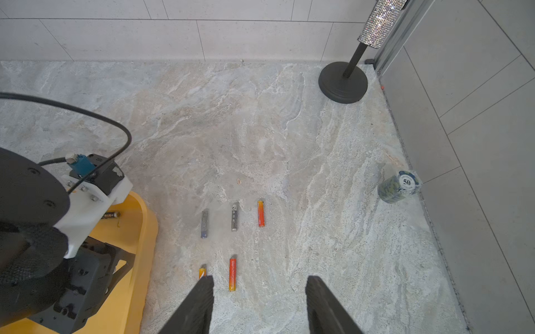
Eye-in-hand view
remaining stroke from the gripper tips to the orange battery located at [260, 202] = 0.219 m
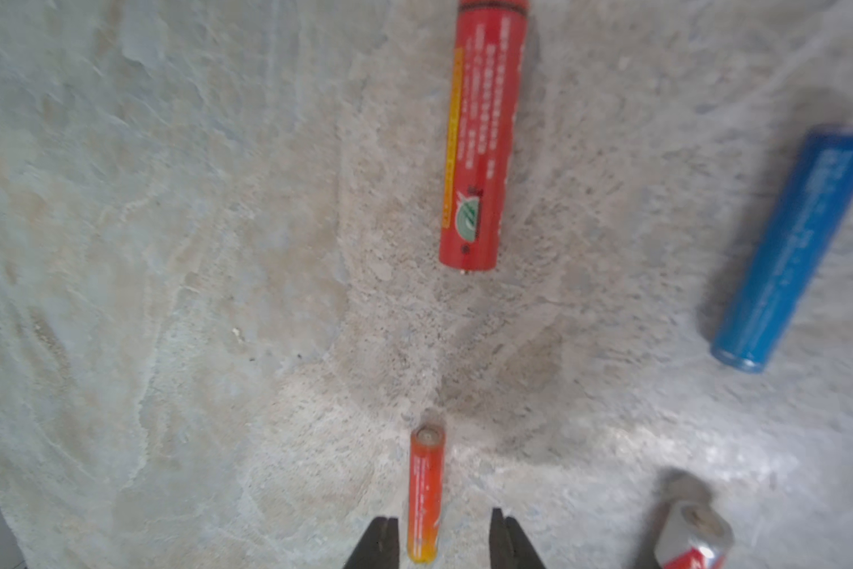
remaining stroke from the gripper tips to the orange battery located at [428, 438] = 0.021 m
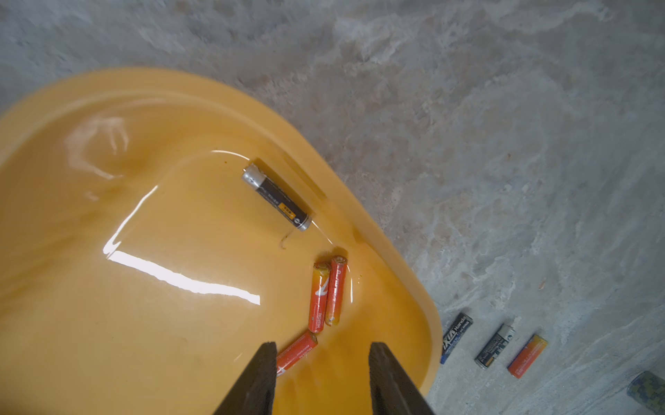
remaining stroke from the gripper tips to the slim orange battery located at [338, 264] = 0.056 m
